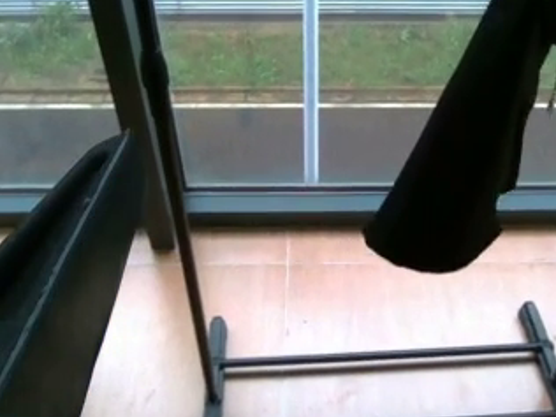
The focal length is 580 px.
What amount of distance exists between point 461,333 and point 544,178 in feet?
1.844

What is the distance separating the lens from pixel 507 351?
133.7 cm

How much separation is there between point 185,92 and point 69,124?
1.219 feet

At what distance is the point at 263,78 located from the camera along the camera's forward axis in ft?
4.800

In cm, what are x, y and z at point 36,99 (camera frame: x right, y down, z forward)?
(-65.2, -29.8, 157.5)

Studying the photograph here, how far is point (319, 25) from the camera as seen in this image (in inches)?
53.15

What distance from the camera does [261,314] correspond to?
58.11 inches

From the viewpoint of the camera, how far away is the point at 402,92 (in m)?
1.457

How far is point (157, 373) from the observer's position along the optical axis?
1.365 meters

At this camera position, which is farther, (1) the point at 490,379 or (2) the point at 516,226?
(2) the point at 516,226

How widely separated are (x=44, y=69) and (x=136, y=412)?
34.92 inches

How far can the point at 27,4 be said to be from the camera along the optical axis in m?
1.389

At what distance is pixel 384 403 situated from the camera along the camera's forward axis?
1.281 meters

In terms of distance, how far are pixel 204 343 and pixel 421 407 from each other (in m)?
0.506

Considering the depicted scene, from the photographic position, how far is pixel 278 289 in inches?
60.21

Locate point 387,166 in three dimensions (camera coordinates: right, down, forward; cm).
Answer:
(31.9, -12.4, 163.7)

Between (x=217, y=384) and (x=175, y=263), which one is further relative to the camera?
(x=175, y=263)

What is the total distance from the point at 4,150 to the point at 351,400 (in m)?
1.200

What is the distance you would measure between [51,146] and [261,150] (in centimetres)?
60.6

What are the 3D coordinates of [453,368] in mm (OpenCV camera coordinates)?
(409, 373, 1332)
